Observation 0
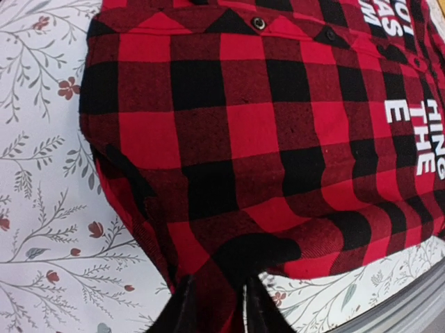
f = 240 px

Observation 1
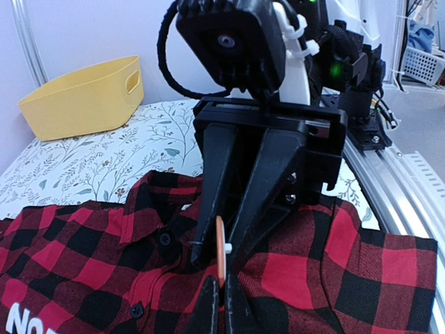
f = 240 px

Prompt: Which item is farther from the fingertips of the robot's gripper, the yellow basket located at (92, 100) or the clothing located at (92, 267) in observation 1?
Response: the yellow basket

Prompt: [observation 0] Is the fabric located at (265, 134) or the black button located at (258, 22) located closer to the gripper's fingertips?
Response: the fabric

